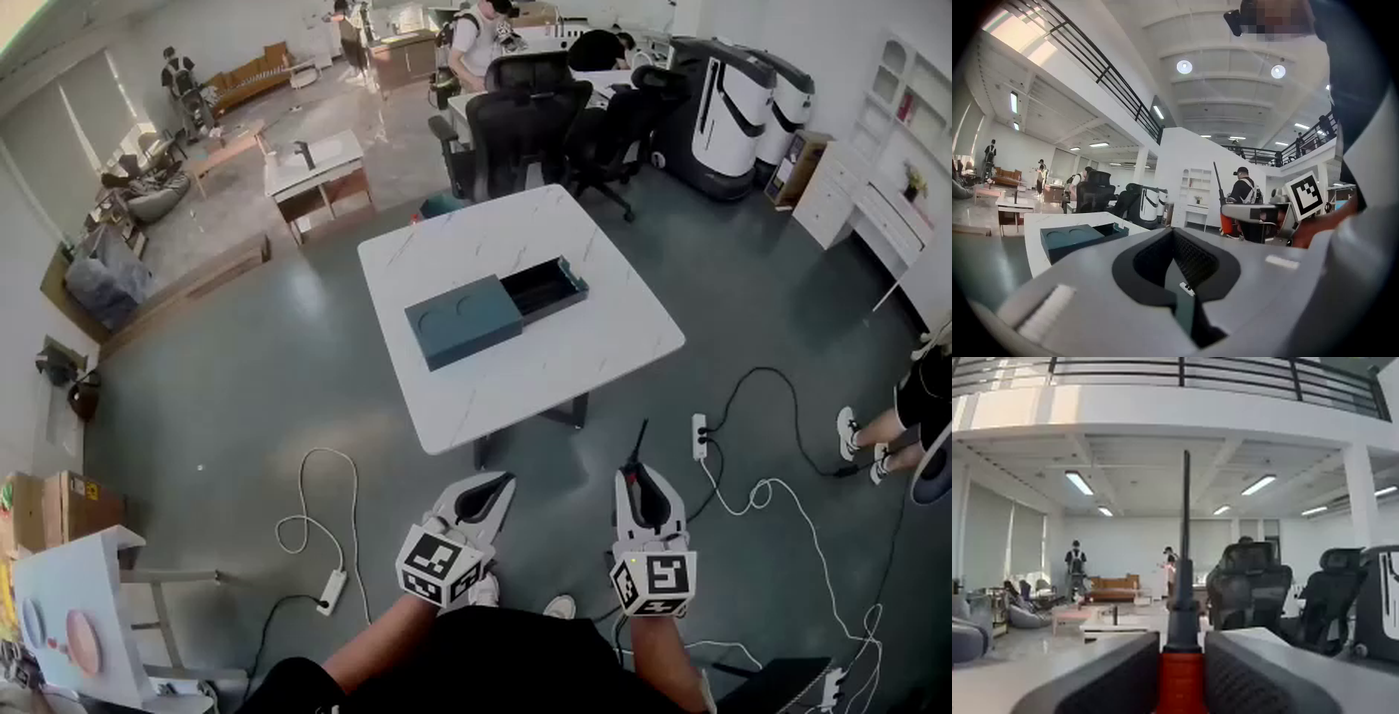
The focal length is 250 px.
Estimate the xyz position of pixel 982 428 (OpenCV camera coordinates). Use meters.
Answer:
(-2.074, -1.084, 2.097)

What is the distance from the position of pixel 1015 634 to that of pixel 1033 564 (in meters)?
2.290

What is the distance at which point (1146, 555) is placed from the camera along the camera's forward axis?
20.553 feet

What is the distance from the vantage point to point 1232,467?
409.6cm

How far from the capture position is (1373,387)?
282.3cm

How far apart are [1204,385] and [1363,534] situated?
103.23 inches

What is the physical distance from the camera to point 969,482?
3.158 meters

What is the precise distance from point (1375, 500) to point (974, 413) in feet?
15.712

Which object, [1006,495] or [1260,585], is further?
[1006,495]

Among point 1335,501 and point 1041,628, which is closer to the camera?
point 1041,628

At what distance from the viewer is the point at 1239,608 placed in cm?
139.9

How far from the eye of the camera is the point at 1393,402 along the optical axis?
2511 mm

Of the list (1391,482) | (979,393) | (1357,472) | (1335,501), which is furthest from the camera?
(1335,501)

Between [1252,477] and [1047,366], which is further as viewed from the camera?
[1252,477]

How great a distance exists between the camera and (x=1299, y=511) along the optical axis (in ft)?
18.677

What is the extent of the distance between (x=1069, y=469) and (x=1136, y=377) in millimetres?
1949

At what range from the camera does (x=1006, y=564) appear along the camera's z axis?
4662mm

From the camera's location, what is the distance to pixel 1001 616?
406.2 cm

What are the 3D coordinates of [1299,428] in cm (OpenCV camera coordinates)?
(142.3, -120.7, 244.9)

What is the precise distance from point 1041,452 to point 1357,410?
4.871m

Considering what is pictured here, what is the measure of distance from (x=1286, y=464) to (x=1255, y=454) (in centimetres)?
78.7

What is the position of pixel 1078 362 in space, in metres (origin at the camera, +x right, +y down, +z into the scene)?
(-1.182, -2.028, 2.422)

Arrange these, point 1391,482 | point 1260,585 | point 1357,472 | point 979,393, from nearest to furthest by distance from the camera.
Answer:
point 1260,585, point 979,393, point 1357,472, point 1391,482
